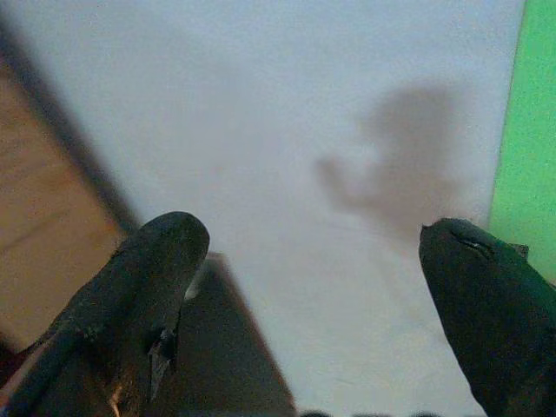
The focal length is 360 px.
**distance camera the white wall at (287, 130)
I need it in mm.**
Maybe 351 millimetres.

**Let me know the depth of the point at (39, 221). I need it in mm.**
Estimated at 423 millimetres.

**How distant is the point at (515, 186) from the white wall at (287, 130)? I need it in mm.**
Somewhere around 205 millimetres.

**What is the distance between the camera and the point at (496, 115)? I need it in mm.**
264 millimetres or so.

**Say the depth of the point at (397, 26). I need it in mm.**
The point at (397, 26) sits about 257 millimetres away.

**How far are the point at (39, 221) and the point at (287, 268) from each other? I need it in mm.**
~314 millimetres

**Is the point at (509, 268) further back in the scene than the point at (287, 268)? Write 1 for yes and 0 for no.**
0

